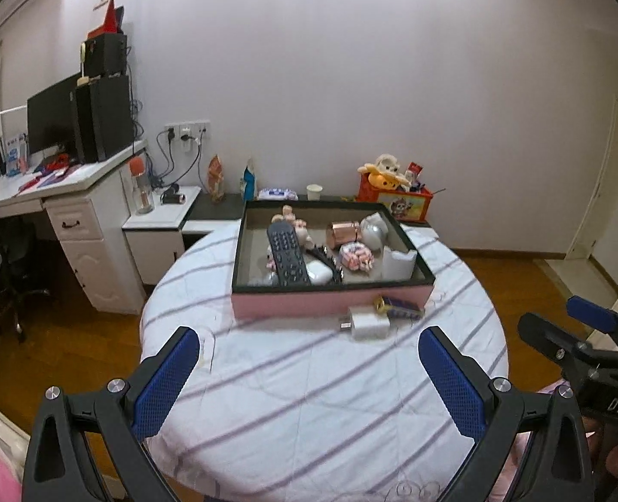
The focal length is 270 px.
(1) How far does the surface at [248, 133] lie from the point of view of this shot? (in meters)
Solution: Looks like 1.178 m.
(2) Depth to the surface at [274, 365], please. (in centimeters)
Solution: Roughly 28.9 cm from the viewpoint.
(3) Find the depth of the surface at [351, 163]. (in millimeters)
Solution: Close to 1319 mm.
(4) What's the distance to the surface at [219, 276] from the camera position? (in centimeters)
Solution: It's roughly 40.0 cm from the lens.
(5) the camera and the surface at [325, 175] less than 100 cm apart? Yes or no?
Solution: no
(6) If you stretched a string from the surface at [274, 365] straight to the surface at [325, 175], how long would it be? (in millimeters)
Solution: Around 1188 mm.
